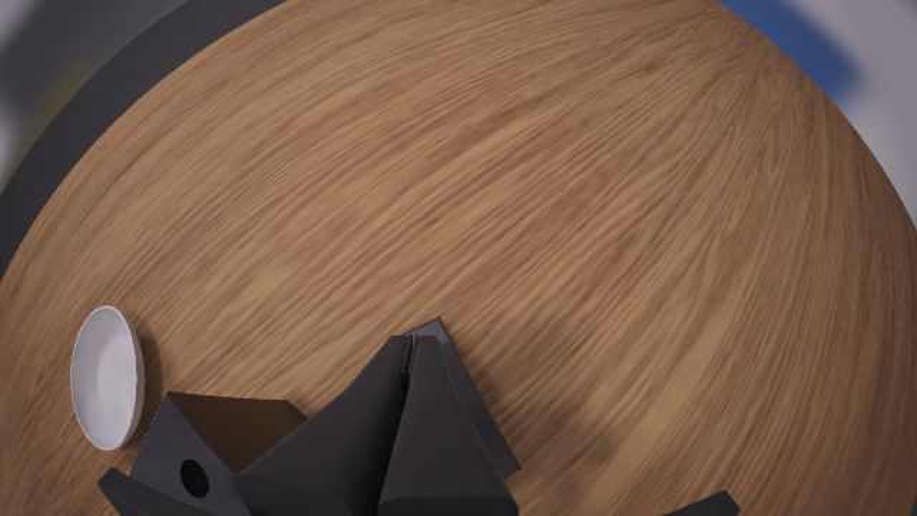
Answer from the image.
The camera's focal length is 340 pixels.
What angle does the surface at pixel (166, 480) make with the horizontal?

0°

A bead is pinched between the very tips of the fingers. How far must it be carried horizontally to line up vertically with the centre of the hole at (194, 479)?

0.066 meters

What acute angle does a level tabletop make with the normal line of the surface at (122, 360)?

90°

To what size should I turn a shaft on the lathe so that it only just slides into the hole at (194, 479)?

0.010 meters

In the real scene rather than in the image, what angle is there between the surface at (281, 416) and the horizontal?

90°

